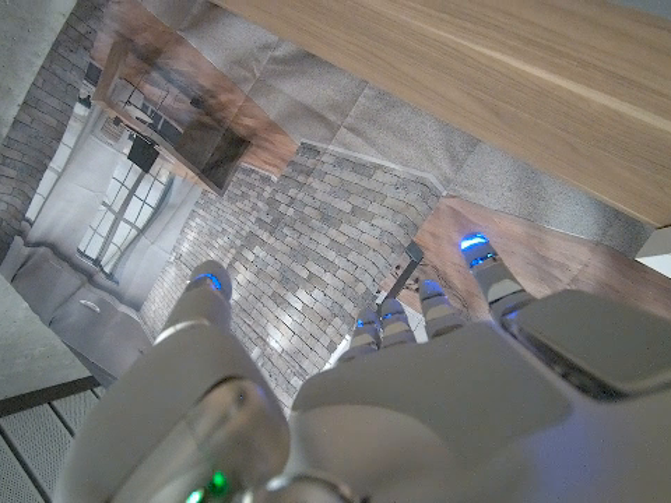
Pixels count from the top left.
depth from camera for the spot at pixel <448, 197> 565 mm
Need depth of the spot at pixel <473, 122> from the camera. 486 mm
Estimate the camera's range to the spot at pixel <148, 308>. 682 mm
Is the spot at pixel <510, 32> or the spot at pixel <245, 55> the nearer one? the spot at pixel <510, 32>
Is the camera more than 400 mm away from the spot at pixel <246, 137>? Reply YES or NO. YES
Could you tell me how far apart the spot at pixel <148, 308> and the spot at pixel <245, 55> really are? 561 mm
